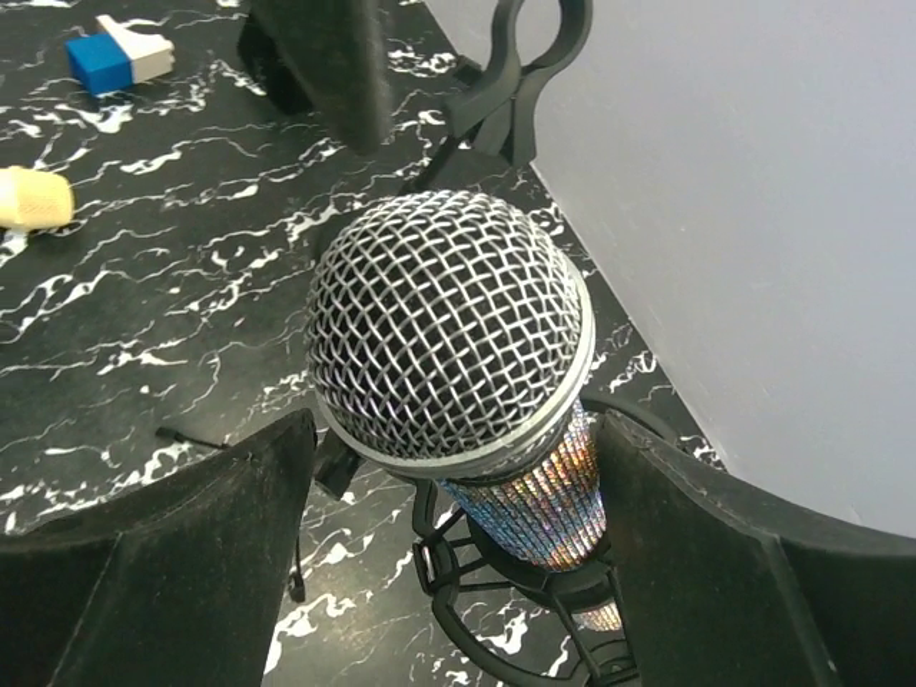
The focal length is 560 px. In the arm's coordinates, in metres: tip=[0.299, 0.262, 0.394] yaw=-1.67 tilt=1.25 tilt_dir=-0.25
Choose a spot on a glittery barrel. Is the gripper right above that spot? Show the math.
Glittery barrel: at (541, 501)
Where the gripper would land: (453, 423)
Offset right in the picture ≈ 0.012 m
Offset up in the picture ≈ -0.021 m
Picture right, in the arm's axes = (cos(yaw), sin(yaw)) = (cos(-1.67), sin(-1.67)) = (-0.099, -0.995)
Picture up, in the arm's axes = (-sin(yaw), cos(yaw)) = (0.995, -0.099)
Move = offset right × picture right + offset up × picture up = 0.012 × (-0.099, -0.995) + (-0.021) × (0.995, -0.099) = (-0.022, -0.010) m
Target = tip + move = (0.299, 0.262) + (-0.022, -0.010) = (0.277, 0.252) m
Distance to move = √((-0.022)² + (-0.010)²) = 0.024 m
Lined up (within 0.02 m)? 0.024 ≥ 0.02, so no
